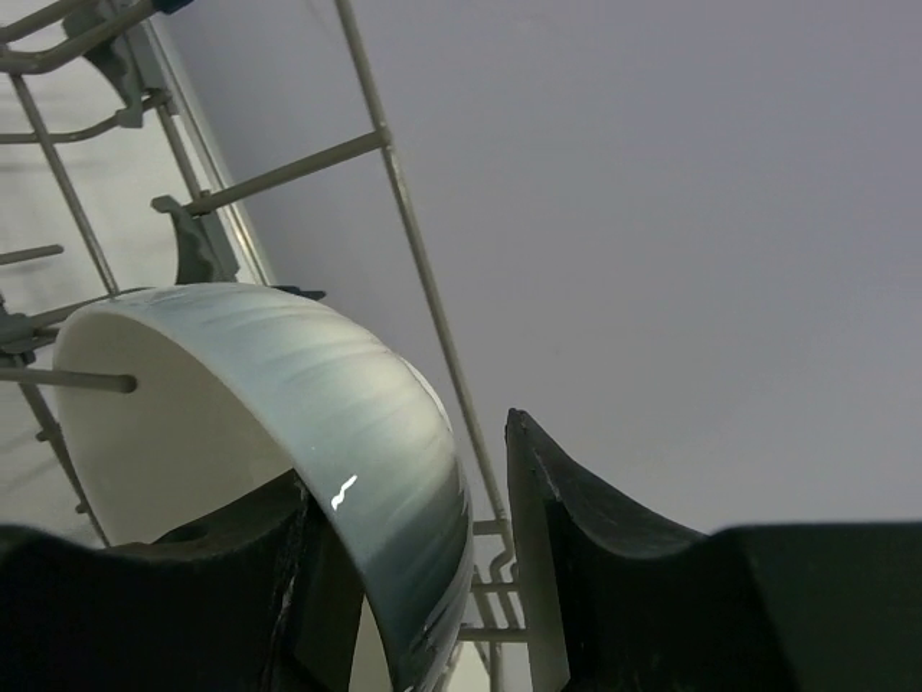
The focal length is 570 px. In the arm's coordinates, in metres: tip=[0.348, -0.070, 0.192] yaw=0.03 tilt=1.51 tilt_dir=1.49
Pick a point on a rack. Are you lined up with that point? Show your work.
Rack: pixel (110, 32)
Going straight down, the gripper lands at: (64, 514)
Offset right in the picture ≈ -0.084 m (as if seen from straight overhead; perspective puts the point's pixel right of the landing spot)
Offset up in the picture ≈ 0.132 m
Picture right, in the arm's axes = (cos(yaw), sin(yaw)) = (cos(0.03), sin(0.03)) = (1.000, 0.030)
Picture up, in the arm's axes = (-sin(yaw), cos(yaw)) = (-0.030, 1.000)
Move = offset right * picture right + offset up * picture up = -0.084 * (1.000, 0.030) + 0.132 * (-0.030, 1.000) = (-0.088, 0.129) m
New position = tip + move = (0.348, -0.070) + (-0.088, 0.129) = (0.260, 0.059) m
Length of the move = sqrt((-0.088)^2 + 0.129^2) = 0.156 m
Lined up (within 0.02 m)? 0.156 >= 0.02, so no
